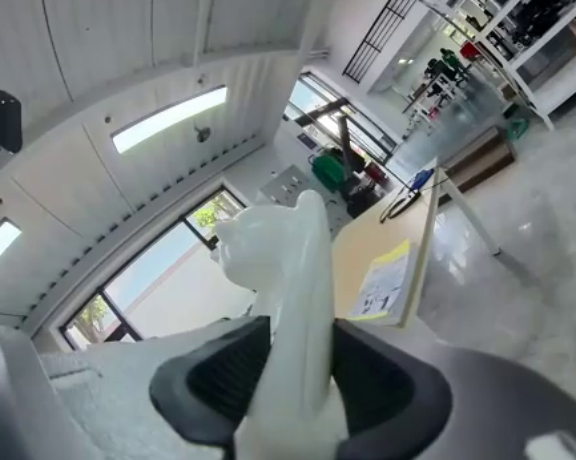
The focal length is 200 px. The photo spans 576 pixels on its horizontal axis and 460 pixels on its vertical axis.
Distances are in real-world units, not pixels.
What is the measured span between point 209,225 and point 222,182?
77.2 cm

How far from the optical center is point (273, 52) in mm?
1875

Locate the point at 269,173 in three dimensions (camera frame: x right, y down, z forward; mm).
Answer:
(-343, -1021, 3569)

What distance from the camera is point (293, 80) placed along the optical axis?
252.4cm

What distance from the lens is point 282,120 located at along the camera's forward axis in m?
4.24

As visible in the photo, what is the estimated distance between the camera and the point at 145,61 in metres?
1.15

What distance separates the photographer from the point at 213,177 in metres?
3.17

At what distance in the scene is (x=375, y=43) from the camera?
14.109 ft

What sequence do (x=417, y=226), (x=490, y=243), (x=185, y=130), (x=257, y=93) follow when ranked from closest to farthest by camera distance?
(x=417, y=226) < (x=490, y=243) < (x=185, y=130) < (x=257, y=93)

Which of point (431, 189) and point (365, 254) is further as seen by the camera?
point (365, 254)

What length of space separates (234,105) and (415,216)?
2.76 metres

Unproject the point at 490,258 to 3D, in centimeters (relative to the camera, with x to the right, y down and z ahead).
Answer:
(152.7, 23.7, 111.6)

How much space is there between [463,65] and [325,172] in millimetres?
5124

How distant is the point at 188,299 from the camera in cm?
274.7

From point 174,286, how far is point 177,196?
1.32 meters

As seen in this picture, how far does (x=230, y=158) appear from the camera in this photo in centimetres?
333.4

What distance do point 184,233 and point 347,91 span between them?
6.23m

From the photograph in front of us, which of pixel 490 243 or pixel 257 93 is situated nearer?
pixel 490 243

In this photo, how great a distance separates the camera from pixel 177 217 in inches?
117.67

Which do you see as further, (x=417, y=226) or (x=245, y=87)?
(x=245, y=87)

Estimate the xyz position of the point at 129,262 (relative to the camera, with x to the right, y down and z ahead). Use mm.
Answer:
(-2323, 491, 2579)

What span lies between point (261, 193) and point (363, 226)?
74.32 inches

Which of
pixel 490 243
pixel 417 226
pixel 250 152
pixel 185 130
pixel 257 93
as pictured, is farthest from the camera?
pixel 250 152
